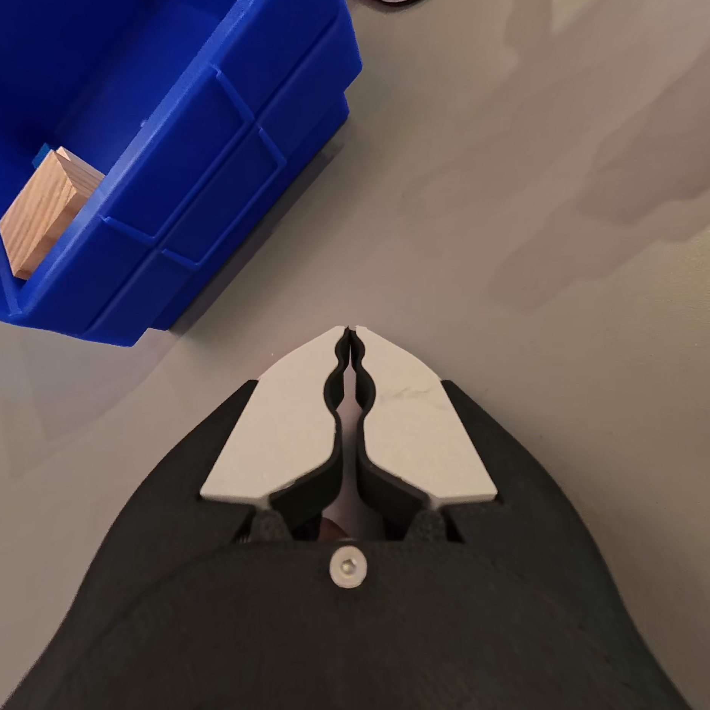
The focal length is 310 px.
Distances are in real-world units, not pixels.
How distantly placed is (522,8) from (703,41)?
8.4 cm

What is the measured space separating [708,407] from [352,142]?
0.673 feet

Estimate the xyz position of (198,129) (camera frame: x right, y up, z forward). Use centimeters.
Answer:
(-6.8, 9.7, 13.1)

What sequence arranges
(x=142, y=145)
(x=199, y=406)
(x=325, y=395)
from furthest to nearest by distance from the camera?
(x=199, y=406)
(x=142, y=145)
(x=325, y=395)

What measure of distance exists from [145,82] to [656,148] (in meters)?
0.35

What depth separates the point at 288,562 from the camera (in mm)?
49

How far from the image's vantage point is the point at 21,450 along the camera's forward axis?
0.25m

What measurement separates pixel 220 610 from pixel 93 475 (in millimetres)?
233

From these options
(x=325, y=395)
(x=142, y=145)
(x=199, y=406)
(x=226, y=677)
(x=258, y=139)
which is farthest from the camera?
(x=199, y=406)

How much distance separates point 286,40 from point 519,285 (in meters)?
0.14

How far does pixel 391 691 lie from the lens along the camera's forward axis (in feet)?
0.12

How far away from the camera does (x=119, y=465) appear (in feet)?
0.66

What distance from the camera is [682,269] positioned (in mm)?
112

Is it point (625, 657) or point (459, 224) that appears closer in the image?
point (625, 657)

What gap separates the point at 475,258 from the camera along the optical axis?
5.58 inches

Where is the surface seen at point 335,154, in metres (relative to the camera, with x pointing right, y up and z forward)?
(-0.012, 0.124, 0.188)

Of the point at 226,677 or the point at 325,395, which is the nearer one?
the point at 226,677

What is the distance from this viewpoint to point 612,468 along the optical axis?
0.11 meters

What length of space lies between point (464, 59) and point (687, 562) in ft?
0.79

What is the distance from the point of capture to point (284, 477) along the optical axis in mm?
66

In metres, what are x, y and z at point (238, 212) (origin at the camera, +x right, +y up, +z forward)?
(-0.064, 0.078, 0.167)

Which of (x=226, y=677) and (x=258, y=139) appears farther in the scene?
(x=258, y=139)

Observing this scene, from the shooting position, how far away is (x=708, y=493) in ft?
0.32
